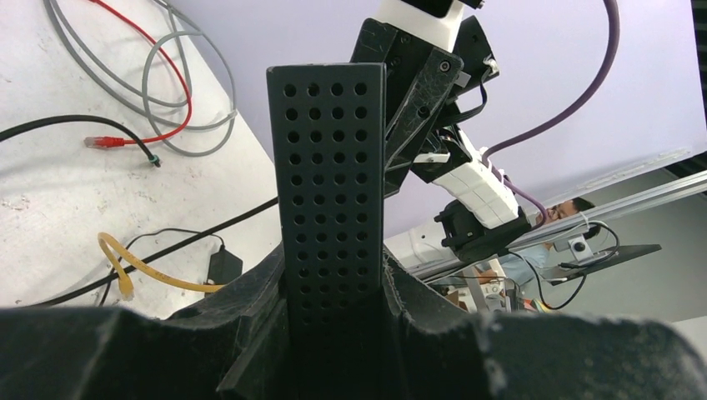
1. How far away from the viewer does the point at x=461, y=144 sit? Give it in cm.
38.7 cm from the camera.
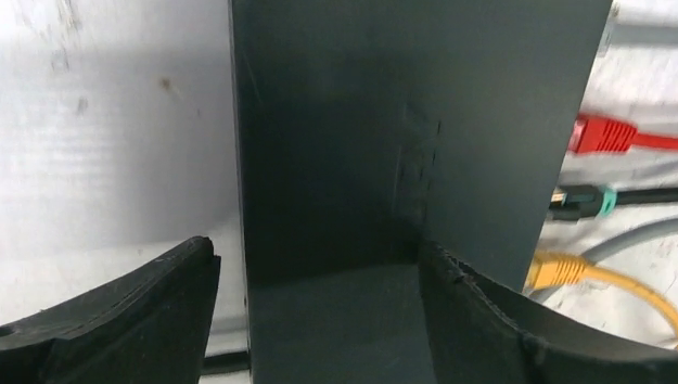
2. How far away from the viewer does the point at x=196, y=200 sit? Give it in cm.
15.1 cm from the camera.
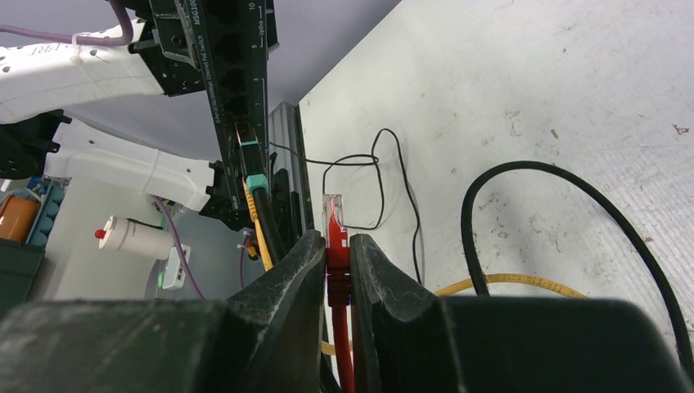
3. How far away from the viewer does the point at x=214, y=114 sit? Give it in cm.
15.5 cm from the camera.
